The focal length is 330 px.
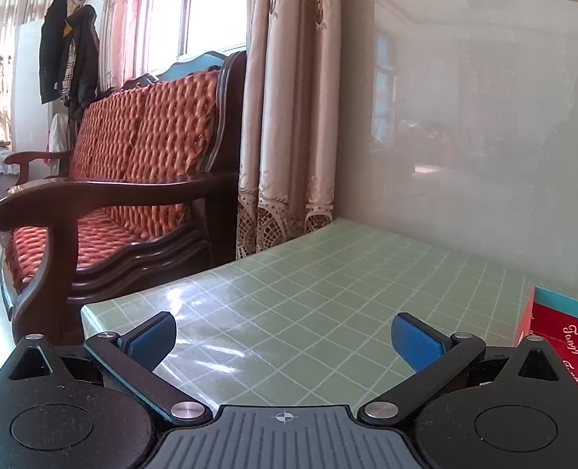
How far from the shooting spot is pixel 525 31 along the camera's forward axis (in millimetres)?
384

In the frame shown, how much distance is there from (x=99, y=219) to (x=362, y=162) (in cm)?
94.7

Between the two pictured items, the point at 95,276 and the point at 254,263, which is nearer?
the point at 254,263

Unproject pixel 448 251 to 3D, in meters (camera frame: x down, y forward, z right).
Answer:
(0.029, 0.540, 0.285)

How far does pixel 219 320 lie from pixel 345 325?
12.9 cm

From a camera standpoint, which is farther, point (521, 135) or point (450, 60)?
point (450, 60)

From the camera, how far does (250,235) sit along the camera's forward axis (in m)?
0.705

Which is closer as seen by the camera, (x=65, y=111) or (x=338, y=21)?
(x=338, y=21)

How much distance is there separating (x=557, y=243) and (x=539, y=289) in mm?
224

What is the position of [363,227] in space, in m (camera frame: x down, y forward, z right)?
(-0.013, 0.638, 0.146)

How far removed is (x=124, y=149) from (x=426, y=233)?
1.036 metres

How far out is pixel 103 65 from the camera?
4.925 feet

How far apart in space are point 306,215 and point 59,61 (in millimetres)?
1977

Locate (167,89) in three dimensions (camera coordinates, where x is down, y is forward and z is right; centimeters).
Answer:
(-45.5, 91.1, -37.9)

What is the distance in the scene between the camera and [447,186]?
0.562 metres

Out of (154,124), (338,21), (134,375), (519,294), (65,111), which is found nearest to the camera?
(134,375)

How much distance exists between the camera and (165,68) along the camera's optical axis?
3.436 ft

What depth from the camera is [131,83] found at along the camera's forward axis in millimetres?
1210

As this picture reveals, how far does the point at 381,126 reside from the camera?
0.630 m

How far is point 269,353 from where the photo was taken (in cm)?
28.2

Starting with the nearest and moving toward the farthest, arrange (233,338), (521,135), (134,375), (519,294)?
1. (134,375)
2. (233,338)
3. (519,294)
4. (521,135)

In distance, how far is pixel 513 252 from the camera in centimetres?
49.4

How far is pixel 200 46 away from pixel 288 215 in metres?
0.920
